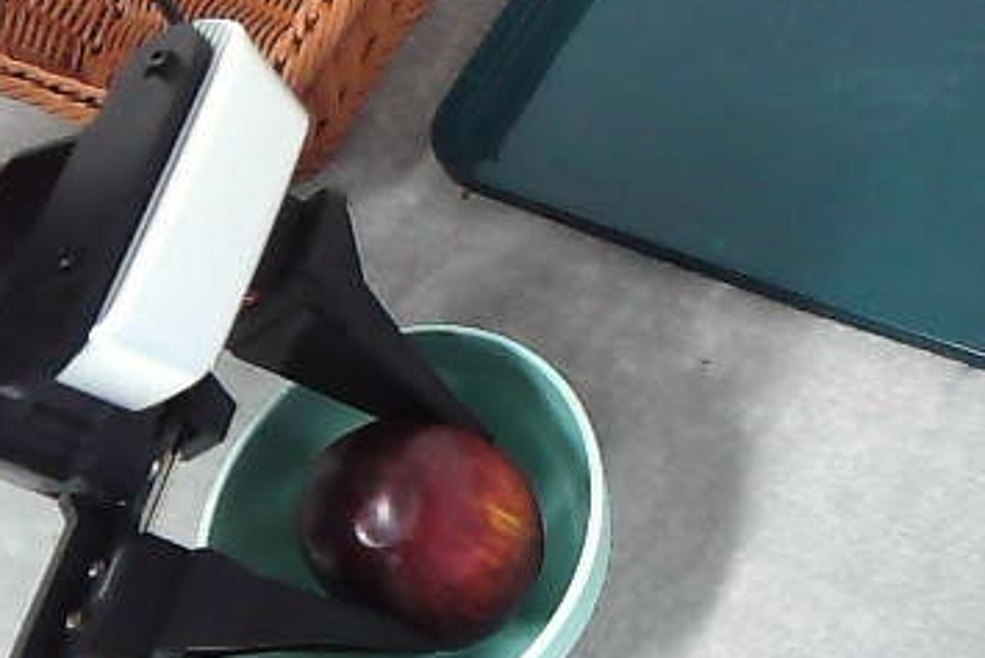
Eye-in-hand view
gripper opening for the plum ... 6.4 centimeters
the dark green tray depth (from camera) ... 40.7 centimeters
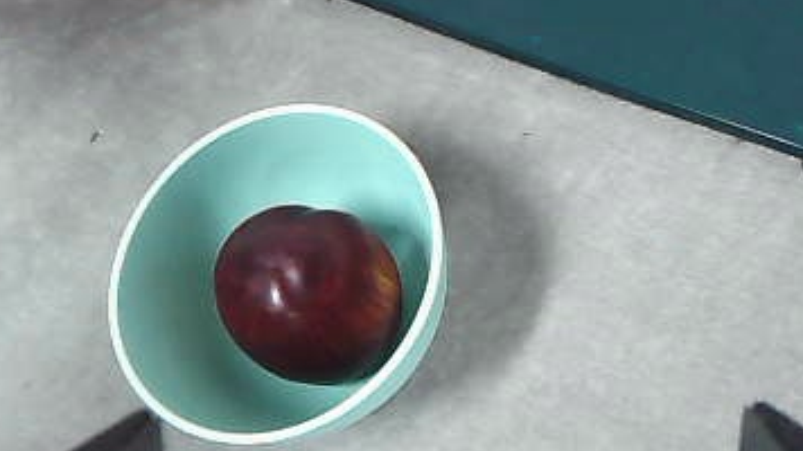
the plum depth (from camera) ... 32.6 centimeters
